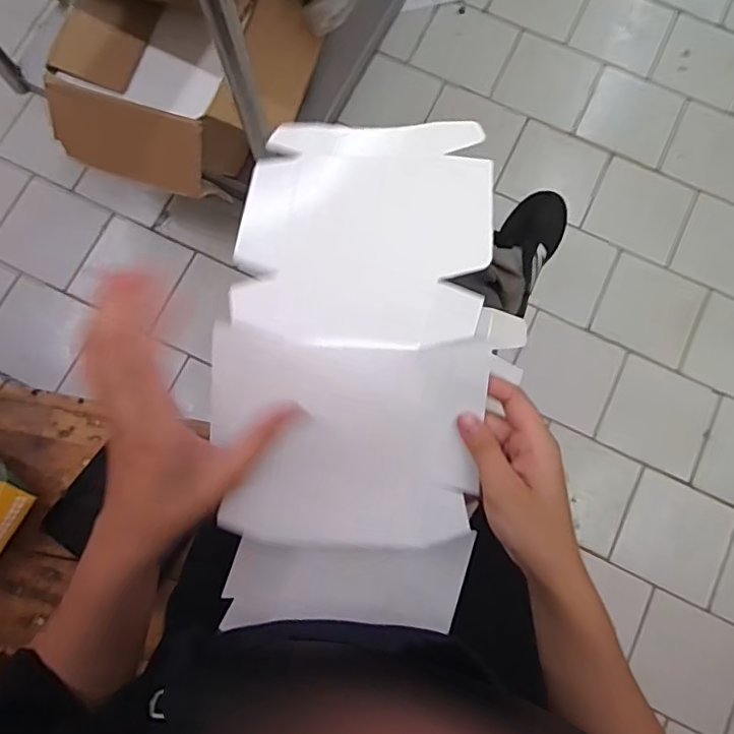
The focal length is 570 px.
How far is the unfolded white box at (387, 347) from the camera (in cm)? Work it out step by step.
Edges: (371, 127), (365, 622)
True size ~ 35.9 cm
Size in the image = sqrt((371 - 365)**2 + (622 - 127)**2) = 495 px
Depth = focal length * true size / size in the image = 570 * 35.9 / 495 = 41.3 cm
